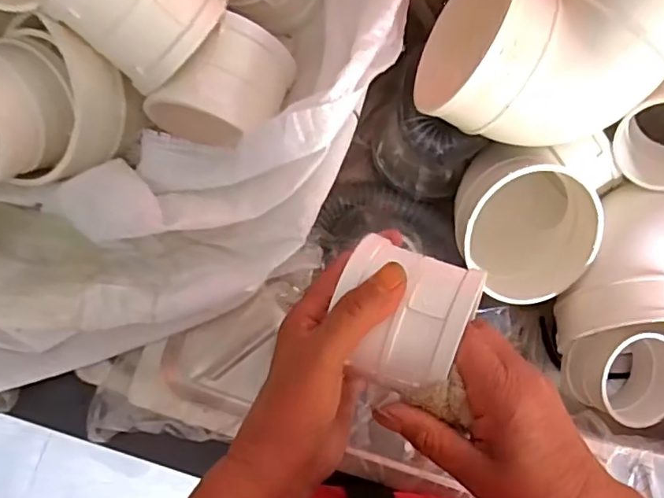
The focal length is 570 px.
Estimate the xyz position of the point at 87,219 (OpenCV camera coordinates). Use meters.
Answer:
(-0.150, -0.015, 0.395)

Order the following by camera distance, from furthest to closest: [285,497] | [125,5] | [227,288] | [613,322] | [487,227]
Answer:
[487,227], [613,322], [227,288], [125,5], [285,497]

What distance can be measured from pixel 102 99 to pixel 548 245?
37.0 cm

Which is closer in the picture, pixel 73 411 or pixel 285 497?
pixel 285 497

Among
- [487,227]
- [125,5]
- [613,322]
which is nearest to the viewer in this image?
[125,5]

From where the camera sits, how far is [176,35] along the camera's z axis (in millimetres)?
376

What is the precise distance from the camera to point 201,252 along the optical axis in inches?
16.41

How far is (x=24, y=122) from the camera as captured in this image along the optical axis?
1.311 feet

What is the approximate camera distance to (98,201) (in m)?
0.391

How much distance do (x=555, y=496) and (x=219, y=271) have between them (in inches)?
10.26

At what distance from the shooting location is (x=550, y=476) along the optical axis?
0.248 m

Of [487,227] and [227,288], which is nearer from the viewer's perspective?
[227,288]

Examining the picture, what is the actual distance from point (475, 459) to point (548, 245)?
0.999 ft

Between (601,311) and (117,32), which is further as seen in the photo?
(601,311)

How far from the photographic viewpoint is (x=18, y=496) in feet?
4.309

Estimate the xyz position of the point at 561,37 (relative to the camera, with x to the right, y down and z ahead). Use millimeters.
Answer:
(146, -133, 365)

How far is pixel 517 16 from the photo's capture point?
14.01 inches

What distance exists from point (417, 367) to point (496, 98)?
19.7cm

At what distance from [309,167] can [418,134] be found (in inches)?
4.62

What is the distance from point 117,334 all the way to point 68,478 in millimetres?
1071

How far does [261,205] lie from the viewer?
0.397m

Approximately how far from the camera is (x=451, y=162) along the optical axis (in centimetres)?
51.0

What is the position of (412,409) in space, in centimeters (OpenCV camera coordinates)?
(4.1, 8.2, 28.2)
